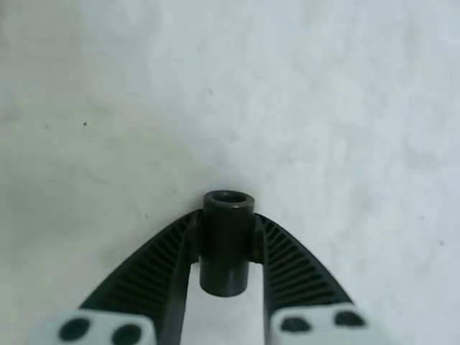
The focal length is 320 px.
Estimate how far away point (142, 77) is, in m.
0.108
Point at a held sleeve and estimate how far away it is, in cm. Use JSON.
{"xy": [228, 245], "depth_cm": 11.2}
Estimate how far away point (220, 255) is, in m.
0.113
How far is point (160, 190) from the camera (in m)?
0.119
